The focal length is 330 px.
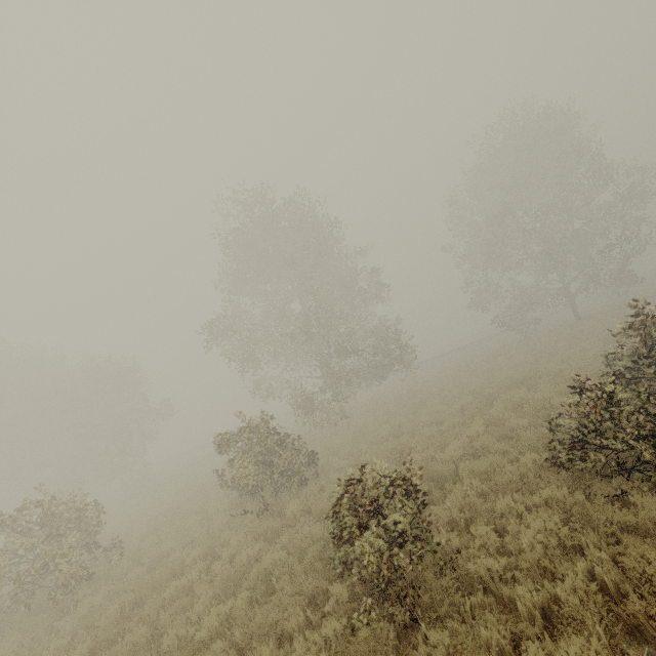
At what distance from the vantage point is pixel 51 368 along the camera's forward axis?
95.0ft

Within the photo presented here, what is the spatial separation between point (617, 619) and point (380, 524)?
3017 millimetres

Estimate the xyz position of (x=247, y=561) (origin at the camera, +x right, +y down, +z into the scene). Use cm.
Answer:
(-200, 580, 816)

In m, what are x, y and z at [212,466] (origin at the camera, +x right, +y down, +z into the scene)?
(-8.61, 10.37, 24.48)

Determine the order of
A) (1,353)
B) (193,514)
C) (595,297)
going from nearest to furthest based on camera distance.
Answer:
(193,514), (1,353), (595,297)

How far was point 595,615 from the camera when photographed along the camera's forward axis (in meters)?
3.87

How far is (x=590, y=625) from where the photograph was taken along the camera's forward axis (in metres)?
3.68

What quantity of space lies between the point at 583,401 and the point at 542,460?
1.69 metres

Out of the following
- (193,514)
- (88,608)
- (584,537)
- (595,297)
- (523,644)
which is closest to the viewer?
(523,644)

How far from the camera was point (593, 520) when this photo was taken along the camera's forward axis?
5.34 meters

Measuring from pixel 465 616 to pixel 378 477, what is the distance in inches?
85.9

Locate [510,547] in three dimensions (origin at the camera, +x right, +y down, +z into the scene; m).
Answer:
(3.03, 3.64, 5.43)

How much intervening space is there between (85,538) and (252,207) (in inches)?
759

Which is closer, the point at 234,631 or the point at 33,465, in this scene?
the point at 234,631

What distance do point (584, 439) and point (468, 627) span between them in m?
3.72

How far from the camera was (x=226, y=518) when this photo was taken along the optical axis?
11727 mm

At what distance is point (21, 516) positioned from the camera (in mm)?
10922

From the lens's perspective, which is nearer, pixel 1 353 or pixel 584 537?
pixel 584 537

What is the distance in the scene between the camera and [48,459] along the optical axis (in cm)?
2747

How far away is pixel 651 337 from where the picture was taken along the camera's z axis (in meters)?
6.91

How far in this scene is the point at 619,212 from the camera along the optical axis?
25.7 meters

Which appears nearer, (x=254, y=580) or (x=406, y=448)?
(x=254, y=580)
